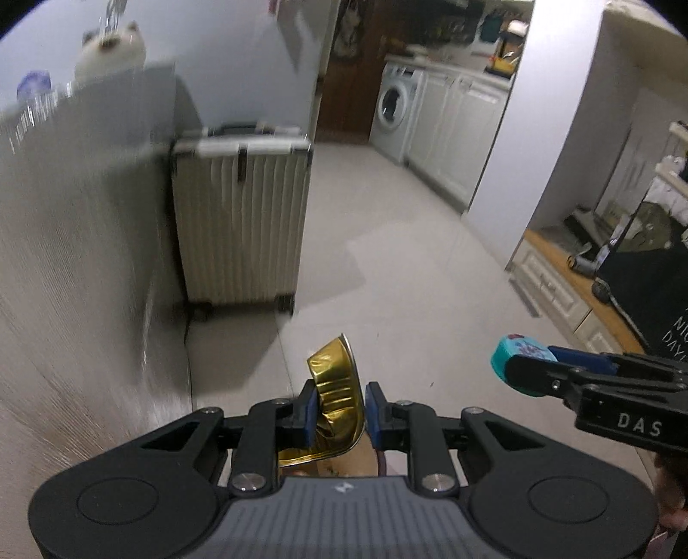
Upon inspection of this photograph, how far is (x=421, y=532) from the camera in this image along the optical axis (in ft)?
0.151

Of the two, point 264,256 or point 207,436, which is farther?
point 264,256

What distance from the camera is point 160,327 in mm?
545

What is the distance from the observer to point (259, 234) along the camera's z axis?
0.805 m

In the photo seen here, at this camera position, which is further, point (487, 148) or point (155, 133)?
point (487, 148)

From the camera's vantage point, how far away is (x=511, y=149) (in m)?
1.304

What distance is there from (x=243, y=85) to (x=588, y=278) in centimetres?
150.4

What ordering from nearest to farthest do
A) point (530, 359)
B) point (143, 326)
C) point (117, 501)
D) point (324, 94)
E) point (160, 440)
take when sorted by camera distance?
point (117, 501) < point (160, 440) < point (530, 359) < point (143, 326) < point (324, 94)

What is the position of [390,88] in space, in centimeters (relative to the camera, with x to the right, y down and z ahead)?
(39.2, -188.5, 216.7)

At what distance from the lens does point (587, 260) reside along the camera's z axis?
1116mm

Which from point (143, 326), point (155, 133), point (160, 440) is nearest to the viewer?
point (160, 440)

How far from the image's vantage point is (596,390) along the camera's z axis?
9.7 cm

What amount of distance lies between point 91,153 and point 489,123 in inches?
71.80

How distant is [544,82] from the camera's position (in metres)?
0.972

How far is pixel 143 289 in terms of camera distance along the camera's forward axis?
44.7 cm

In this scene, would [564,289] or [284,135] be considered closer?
[284,135]

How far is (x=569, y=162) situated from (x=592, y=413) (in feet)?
5.065

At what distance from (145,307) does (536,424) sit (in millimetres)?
1106

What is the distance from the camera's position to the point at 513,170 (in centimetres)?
133.1

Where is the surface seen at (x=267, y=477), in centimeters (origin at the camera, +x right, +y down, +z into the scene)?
(-1.7, 3.6, 6.2)

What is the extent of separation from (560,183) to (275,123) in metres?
1.270

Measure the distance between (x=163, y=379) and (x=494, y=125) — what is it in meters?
1.832

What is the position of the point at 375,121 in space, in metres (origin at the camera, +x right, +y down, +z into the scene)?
(0.287, -1.736, 2.492)
